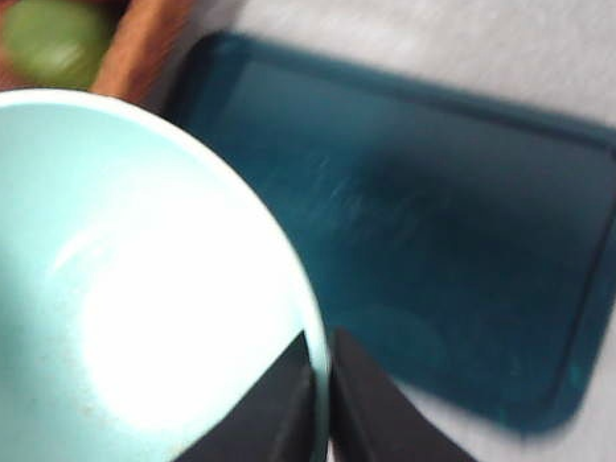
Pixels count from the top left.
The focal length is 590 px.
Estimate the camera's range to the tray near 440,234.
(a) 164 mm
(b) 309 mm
(b) 309 mm
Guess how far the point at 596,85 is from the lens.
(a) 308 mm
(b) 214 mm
(a) 308 mm
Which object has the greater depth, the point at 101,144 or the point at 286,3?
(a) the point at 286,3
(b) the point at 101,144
(a) the point at 286,3
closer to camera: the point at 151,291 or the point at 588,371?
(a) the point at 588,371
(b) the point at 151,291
(b) the point at 151,291
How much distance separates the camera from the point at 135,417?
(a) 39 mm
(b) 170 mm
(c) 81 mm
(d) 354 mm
(b) 170 mm
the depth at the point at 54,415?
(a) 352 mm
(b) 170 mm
(b) 170 mm
